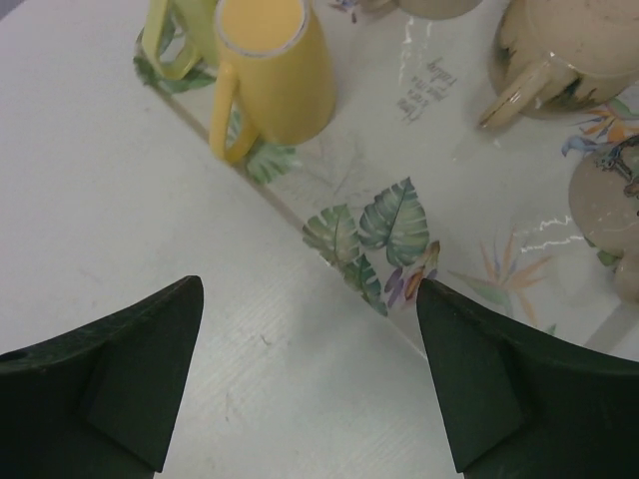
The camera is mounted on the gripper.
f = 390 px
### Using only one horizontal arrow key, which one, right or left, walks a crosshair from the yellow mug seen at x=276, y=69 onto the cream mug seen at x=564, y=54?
right

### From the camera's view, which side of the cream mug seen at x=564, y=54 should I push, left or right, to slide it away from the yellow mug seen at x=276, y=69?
left

